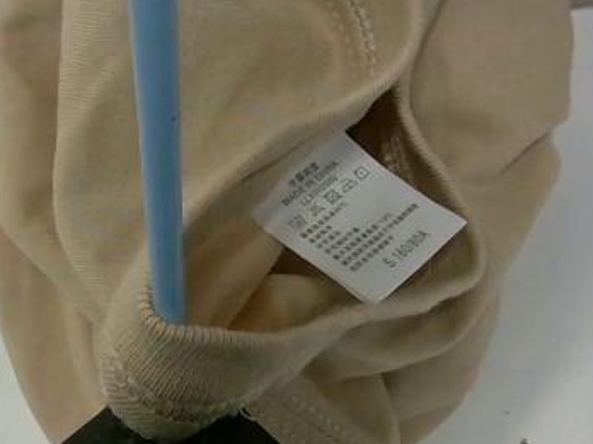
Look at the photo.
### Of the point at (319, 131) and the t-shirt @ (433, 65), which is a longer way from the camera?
The t-shirt @ (433, 65).

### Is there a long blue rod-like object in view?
Yes, a long blue rod-like object reaches down into the fabric.

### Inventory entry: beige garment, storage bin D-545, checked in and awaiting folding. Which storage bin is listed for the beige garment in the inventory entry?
Bin D-545

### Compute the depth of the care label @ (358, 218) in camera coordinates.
129 millimetres.

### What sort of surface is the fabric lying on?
It is lying on a plain white or pale grey surface.

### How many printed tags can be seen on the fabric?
There is one printed tag.

